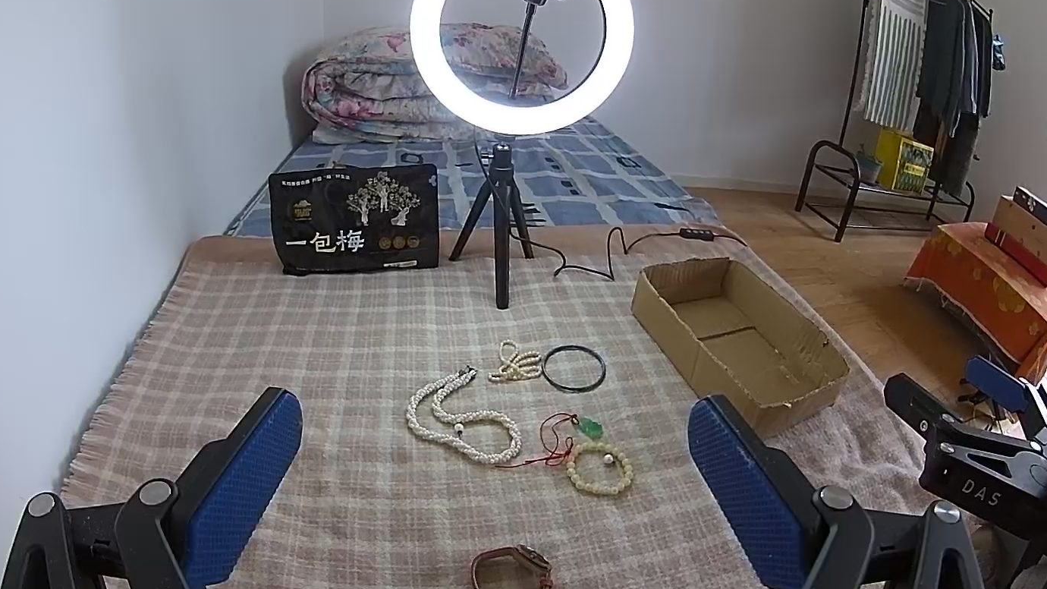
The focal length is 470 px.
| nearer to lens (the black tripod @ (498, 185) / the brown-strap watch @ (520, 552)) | brown-strap watch |
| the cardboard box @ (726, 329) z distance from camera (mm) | 554 |
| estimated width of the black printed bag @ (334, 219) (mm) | 144 |
